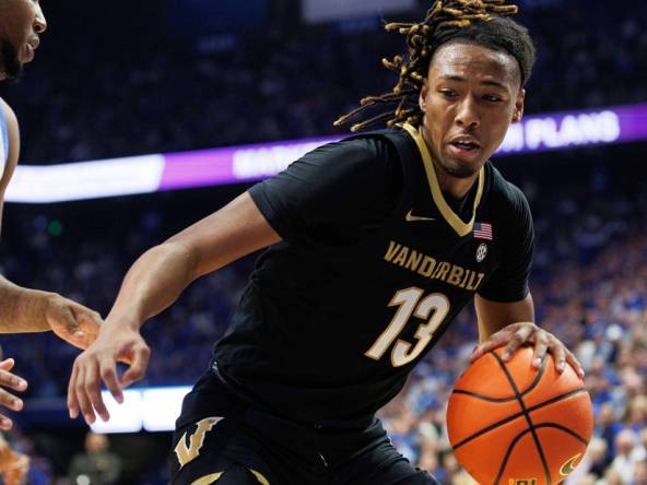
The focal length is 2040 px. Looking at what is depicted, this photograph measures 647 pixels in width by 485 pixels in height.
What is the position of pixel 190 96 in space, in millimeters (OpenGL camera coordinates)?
(-2926, 3215, -44891)

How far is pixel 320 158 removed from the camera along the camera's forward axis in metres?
5.46

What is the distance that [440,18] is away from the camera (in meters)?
6.38

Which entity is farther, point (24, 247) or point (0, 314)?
point (24, 247)

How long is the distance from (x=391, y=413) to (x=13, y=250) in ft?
77.1

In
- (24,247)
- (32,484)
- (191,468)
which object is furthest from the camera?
(24,247)

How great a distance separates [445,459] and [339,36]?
24.9 metres

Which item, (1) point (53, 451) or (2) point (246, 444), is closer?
(2) point (246, 444)

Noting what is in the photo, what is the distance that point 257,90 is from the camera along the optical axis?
43.9 meters

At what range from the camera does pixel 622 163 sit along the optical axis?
127 feet

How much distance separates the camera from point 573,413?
20.9 feet

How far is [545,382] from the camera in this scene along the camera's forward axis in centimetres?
637

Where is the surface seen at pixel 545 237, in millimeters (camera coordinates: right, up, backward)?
(4003, 89, -36635)

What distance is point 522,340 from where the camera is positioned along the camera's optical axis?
21.3ft

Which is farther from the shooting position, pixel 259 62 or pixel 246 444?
pixel 259 62

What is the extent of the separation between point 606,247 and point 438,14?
2738 cm

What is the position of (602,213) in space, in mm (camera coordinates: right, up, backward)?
(5017, 520, -36567)

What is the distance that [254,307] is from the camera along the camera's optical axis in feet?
19.5

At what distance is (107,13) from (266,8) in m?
5.58

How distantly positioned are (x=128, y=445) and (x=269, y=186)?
33.0 m

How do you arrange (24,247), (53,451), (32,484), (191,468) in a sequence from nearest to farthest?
(191,468), (32,484), (53,451), (24,247)

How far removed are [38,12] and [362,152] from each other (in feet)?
3.61

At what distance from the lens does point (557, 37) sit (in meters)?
39.4
